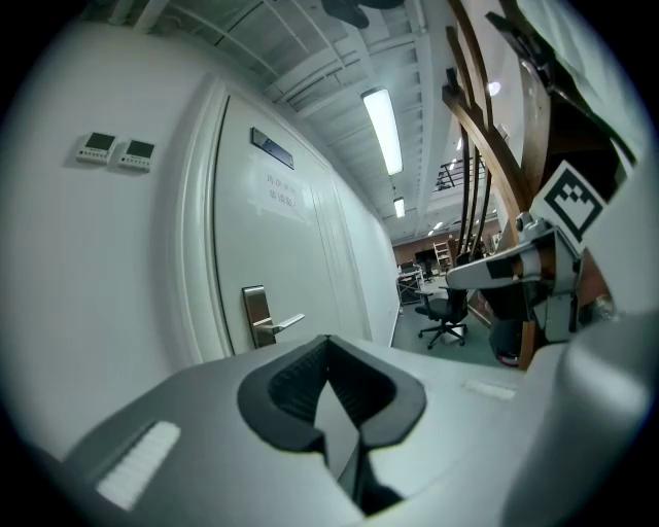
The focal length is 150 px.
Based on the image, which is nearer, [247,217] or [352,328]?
[247,217]

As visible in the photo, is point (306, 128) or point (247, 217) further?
point (306, 128)

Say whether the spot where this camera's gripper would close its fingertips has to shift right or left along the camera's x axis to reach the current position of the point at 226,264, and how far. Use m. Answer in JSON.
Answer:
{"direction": "left", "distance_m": 0.268}

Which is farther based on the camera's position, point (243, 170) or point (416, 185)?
point (416, 185)

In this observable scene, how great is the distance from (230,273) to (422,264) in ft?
13.759

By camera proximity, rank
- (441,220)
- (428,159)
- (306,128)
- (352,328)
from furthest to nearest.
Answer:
(441,220), (428,159), (306,128), (352,328)

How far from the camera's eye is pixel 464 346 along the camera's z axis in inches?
49.41

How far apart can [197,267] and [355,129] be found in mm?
1798

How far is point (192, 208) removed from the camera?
280 millimetres

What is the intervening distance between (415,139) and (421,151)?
0.306 metres

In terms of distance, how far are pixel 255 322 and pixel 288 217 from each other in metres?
0.423

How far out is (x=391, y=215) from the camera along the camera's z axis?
364.2cm

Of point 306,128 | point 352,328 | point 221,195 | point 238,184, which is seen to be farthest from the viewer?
point 306,128

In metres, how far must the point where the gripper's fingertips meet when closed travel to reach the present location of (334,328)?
0.662

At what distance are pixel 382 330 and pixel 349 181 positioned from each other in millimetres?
1808

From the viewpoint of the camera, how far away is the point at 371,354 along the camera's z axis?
0.246ft

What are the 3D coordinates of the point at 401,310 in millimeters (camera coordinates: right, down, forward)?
(1463, 968, 2924)

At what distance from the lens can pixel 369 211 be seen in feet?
8.127

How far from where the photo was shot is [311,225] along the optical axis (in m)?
0.759

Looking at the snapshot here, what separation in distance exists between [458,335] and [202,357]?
7.142 feet

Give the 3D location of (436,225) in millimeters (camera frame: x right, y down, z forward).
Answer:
(2739, -950, 3471)

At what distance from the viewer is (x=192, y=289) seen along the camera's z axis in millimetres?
254

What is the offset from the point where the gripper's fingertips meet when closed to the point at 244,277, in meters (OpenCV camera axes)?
(-0.237, -0.014, 0.279)

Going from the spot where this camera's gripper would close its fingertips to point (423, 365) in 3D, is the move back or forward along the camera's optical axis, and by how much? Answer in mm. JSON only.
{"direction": "back", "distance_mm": 50}

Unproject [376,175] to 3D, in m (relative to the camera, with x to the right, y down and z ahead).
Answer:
(0.734, -1.364, 2.177)

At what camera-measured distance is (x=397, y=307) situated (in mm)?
2887

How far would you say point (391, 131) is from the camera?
3.318 ft
